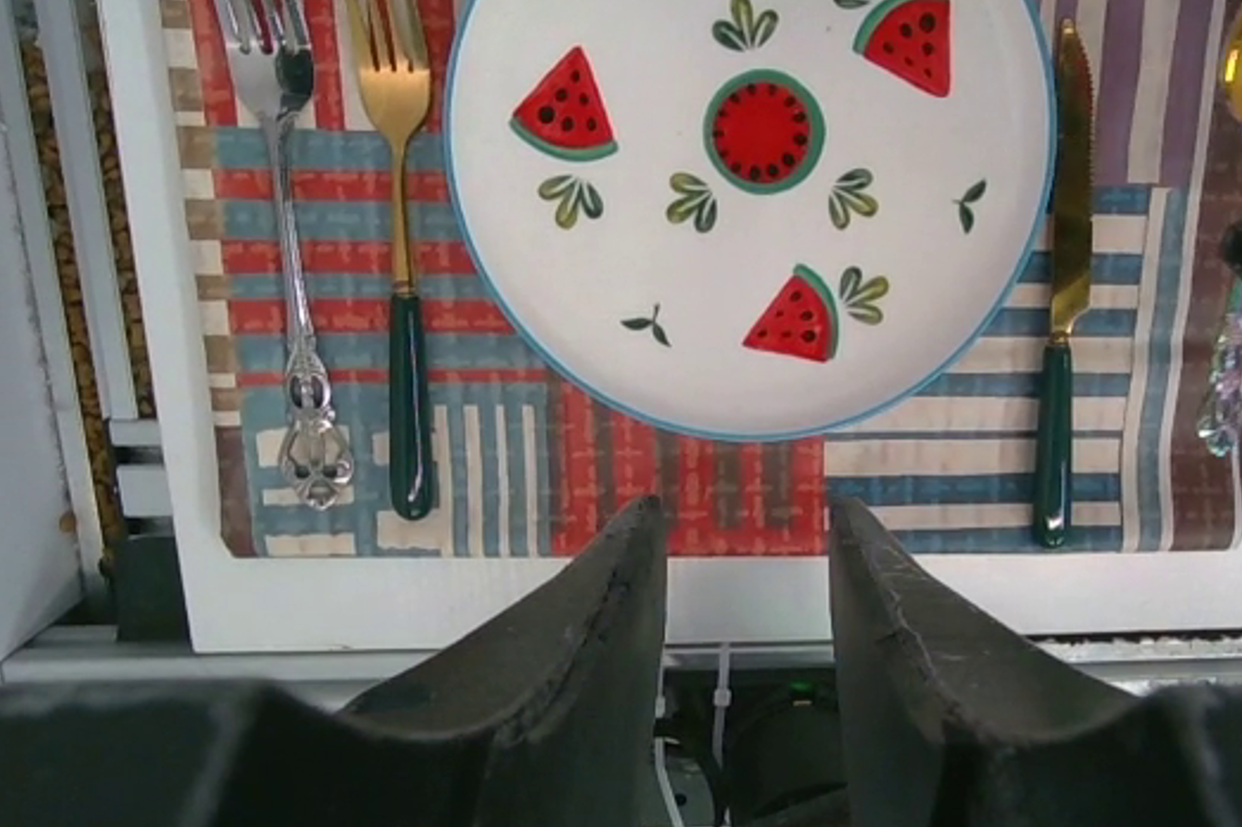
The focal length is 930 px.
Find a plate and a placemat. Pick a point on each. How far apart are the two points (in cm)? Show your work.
Plate: at (753, 115), depth ≈ 32.2 cm
Placemat: at (537, 459), depth ≈ 35.2 cm
Gap across the image ≈ 14.7 cm
Depth gap = 35.2 − 32.2 = 3.0 cm
Straight-line distance = √(gap across the image² + depth gap²) = √(14.7² + 3.0²) = 15.0 cm
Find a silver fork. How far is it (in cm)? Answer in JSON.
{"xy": [267, 46], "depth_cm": 30.5}
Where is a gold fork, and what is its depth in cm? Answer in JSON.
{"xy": [395, 74], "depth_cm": 31.3}
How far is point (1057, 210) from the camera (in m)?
0.342
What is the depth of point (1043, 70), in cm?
31.3
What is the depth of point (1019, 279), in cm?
35.2
